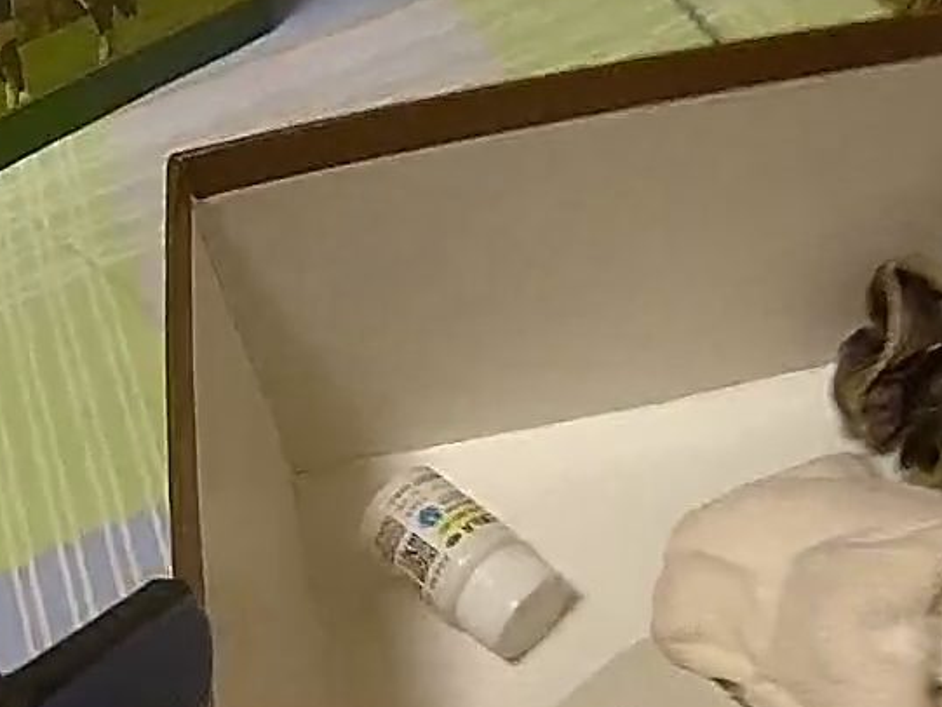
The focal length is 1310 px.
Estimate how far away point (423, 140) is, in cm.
27.5
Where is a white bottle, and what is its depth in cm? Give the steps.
Pixel: (425, 528)
Endpoints: (382, 489), (546, 633)
Apparent size = sqrt((546 - 382)^2 + (633 - 489)^2) = 218 px
True size: about 5.3 cm
Depth = focal length * true size / apparent size = 1310 * 5.3 / 218 = 31.8 cm
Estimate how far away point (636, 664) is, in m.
0.272
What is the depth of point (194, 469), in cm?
21.7
